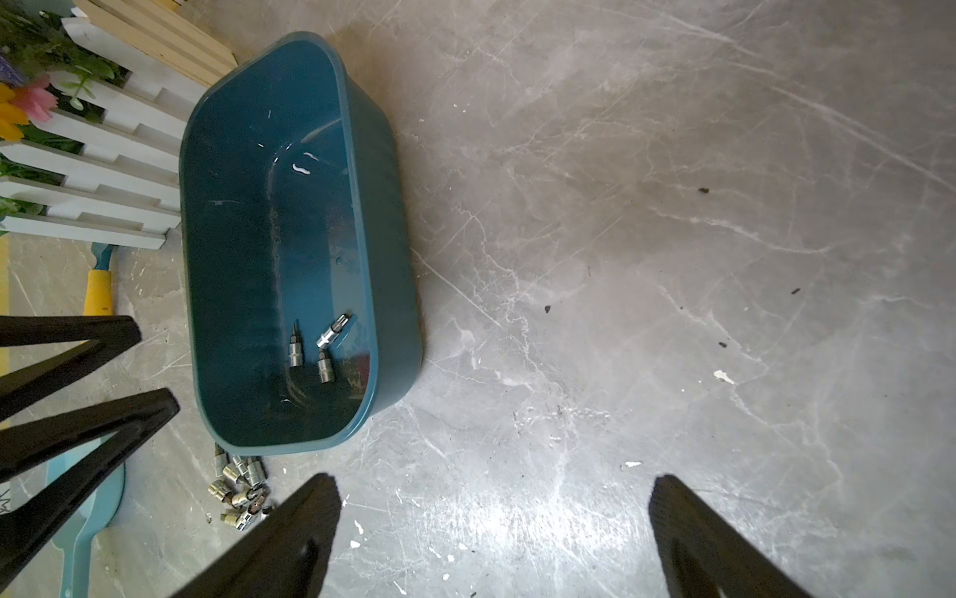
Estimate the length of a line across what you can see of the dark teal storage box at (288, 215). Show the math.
Actual span ≈ 24.6 cm
Edge pixels: (267, 50), (319, 448)
Apparent span = √((319 − 267)² + (448 − 50)²) = 401 px
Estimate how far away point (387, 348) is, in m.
0.195
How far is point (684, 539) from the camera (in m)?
0.080
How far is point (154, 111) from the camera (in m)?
0.275
